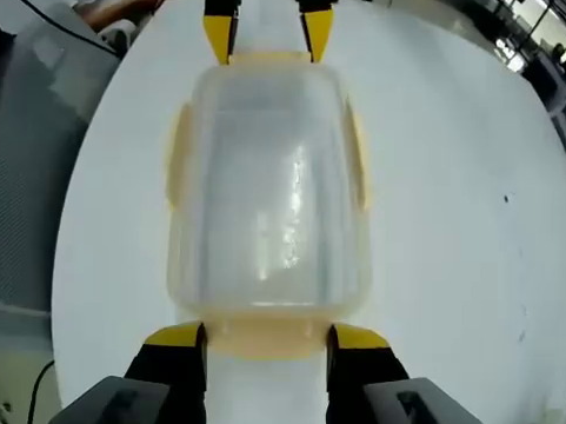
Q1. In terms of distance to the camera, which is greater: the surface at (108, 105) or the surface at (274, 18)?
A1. surface at (274, 18)

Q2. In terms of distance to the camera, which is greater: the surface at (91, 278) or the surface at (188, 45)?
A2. surface at (188, 45)

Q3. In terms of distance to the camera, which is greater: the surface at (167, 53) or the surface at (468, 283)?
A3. surface at (167, 53)

